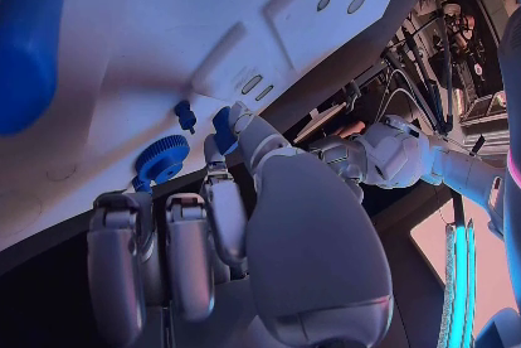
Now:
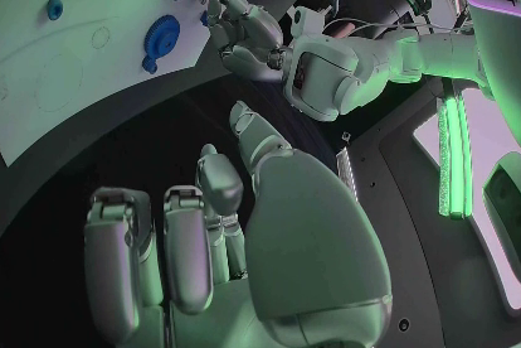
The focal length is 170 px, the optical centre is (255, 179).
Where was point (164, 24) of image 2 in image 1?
[166, 150]
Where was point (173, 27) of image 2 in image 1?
[179, 152]
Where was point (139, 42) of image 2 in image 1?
[128, 164]
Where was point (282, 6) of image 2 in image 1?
[307, 110]
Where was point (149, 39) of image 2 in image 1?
[142, 165]
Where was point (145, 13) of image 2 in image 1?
[138, 135]
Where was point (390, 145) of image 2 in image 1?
[386, 244]
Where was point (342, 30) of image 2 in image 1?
[353, 127]
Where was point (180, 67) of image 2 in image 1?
[185, 172]
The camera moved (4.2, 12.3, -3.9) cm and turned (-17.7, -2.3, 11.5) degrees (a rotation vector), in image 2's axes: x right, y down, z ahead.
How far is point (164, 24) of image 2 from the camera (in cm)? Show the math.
In image 1: (166, 150)
Lens distortion: too large to triangulate
Depth by eye ≈ 17.8 cm
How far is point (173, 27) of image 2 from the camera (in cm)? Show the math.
In image 1: (179, 152)
Lens distortion: too large to triangulate
Depth by eye ≈ 19.4 cm
